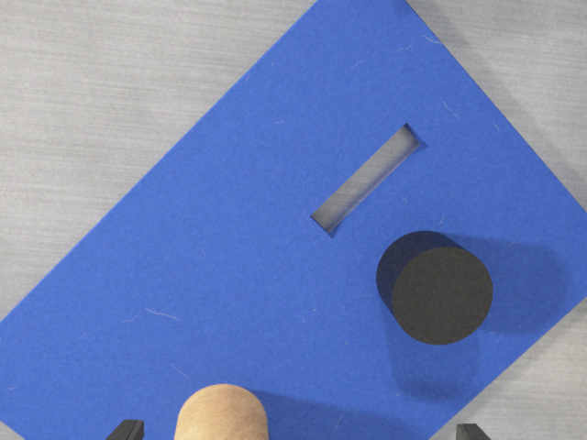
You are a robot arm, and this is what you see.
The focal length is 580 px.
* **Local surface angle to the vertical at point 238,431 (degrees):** 0
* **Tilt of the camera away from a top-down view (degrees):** 13
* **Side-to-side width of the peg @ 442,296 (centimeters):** 3.4
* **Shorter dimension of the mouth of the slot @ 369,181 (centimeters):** 1.2
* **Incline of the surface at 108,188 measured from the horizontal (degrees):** 0
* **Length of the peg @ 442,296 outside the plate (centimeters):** 2.3
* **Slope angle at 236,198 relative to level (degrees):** 0
